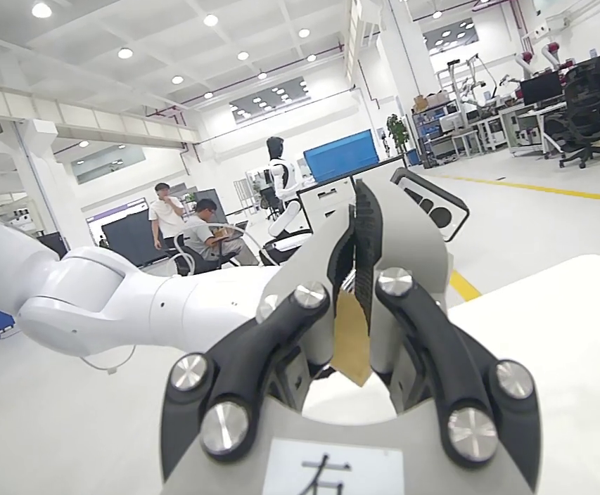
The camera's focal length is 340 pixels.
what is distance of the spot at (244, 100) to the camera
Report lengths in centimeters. The depth is 607.6 cm.
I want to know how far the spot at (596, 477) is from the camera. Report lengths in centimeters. It's roughly 24.3 cm from the lens.
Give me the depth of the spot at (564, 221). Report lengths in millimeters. Depth: 2182 mm.
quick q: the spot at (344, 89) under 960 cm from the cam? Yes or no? Yes
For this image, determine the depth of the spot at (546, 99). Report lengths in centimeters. That's 361.2 cm.
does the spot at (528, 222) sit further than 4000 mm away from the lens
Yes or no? No
